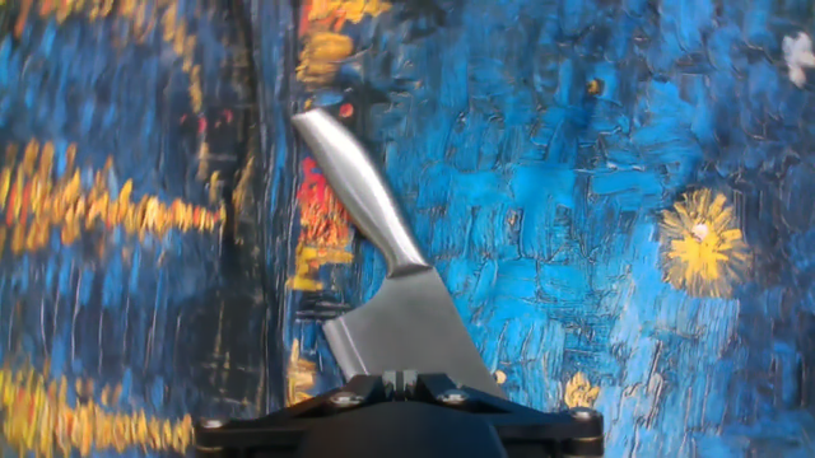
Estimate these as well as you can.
Q1. The knife at pixel column 403, row 332 and the slim silver handle at pixel column 354, row 178: distance?
(A) 3.9 inches
(B) 1.1 inches
(C) 7.4 inches
(D) 2.0 inches
A1. (A)

Q2. Quick one: depth of the knife at pixel column 403, row 332?
(A) 21.3 inches
(B) 13.9 inches
A2. (B)

Q3. Is the breadth of the slim silver handle at pixel column 354, row 178 smaller than 1.7 inches?
(A) Yes
(B) No
A3. (A)

Q4. Find the distance between the slim silver handle at pixel column 354, row 178 and the camera.
(A) 13.4 inches
(B) 6.3 inches
(C) 9.2 inches
A4. (A)

Q5. Estimate the physical length of the slim silver handle at pixel column 354, row 178 from the picture.
(A) 4.5 inches
(B) 7.6 inches
A5. (A)

